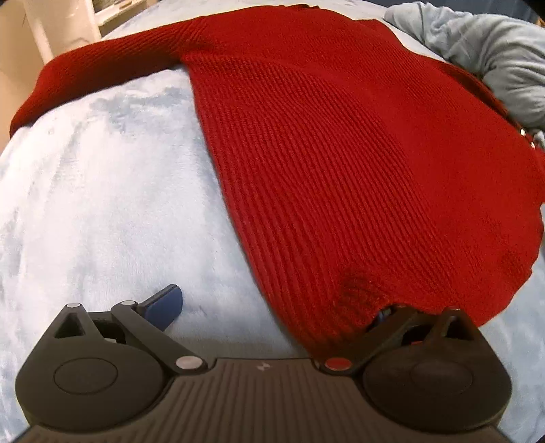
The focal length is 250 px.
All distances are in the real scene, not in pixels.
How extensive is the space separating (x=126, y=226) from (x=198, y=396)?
0.448ft

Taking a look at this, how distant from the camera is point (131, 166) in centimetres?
17.5

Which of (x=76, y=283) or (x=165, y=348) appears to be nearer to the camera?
(x=165, y=348)

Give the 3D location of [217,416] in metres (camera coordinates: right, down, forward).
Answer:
(-0.010, 0.040, 0.041)

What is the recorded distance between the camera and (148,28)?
1.073 feet

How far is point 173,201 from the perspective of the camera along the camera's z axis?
0.162 metres

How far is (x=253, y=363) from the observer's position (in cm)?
6.1

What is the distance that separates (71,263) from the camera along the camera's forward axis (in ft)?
0.443

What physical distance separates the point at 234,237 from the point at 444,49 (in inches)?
31.07

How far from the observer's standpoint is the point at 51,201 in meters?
0.152

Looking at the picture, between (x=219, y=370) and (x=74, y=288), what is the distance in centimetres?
13.4

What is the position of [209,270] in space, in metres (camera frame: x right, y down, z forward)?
(-0.033, 0.026, 0.143)

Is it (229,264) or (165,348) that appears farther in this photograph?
(229,264)

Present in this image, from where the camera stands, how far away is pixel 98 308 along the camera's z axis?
124 millimetres

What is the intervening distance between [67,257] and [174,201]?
0.296ft

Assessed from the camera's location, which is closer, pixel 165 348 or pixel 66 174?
pixel 165 348

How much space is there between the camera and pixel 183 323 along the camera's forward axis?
128mm
